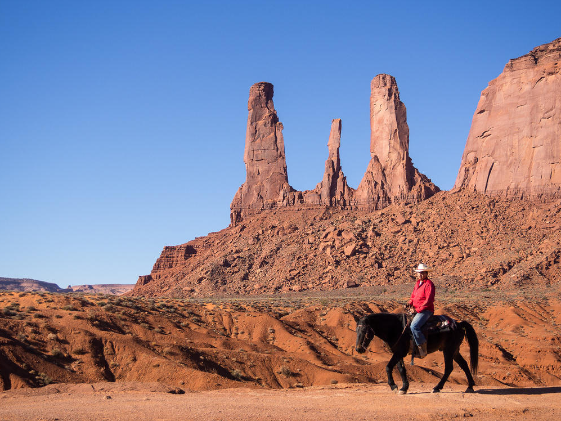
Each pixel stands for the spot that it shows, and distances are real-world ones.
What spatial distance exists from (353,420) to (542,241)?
71.6 meters

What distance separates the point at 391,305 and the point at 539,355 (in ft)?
70.8

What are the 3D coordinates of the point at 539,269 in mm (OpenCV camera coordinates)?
(30337, 6880, 68475)

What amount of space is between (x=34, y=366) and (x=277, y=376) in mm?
8677

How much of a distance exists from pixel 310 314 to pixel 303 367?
1931 cm

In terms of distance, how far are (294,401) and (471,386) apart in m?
4.31

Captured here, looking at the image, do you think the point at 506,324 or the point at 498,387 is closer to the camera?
the point at 498,387

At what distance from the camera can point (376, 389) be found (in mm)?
14390

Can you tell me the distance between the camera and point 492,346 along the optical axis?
31353 mm

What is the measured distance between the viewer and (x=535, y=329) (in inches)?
1539

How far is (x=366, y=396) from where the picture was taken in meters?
13.1

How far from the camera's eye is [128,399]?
13530mm

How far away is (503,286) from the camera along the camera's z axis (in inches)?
2676

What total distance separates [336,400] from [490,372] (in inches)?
495

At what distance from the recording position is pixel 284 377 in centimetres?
2228

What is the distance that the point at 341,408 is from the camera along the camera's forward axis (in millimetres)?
11756

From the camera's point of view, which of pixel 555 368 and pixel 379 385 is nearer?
pixel 379 385

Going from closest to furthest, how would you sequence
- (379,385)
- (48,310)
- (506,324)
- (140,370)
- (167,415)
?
(167,415) → (379,385) → (140,370) → (48,310) → (506,324)

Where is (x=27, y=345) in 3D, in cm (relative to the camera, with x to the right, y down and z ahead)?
(-858, 460, 1986)

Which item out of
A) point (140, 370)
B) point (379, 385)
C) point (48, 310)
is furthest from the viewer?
point (48, 310)

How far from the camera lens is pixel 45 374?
18297mm

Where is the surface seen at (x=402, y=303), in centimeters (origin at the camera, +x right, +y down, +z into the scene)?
(1120, 854, 5366)

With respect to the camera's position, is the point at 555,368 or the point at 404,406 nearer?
the point at 404,406
